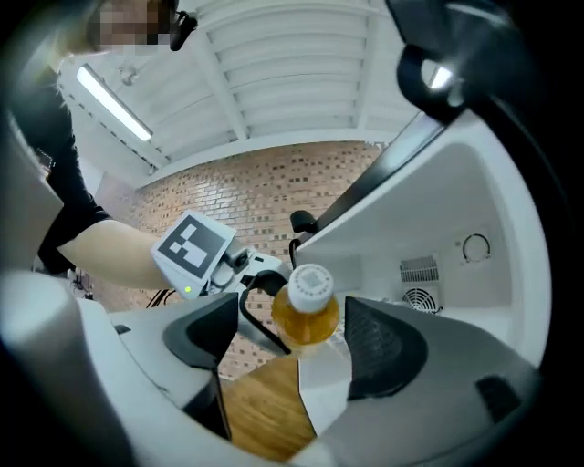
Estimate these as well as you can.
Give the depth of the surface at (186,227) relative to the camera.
Maybe 0.13 m.

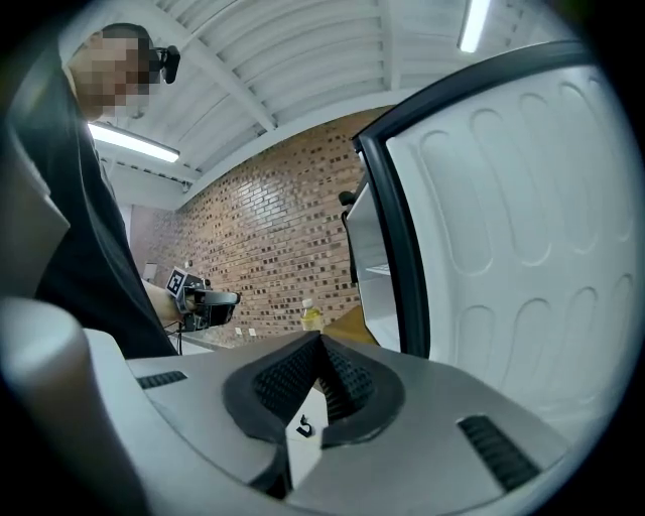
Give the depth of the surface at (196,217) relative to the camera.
Maybe 1.84 m.

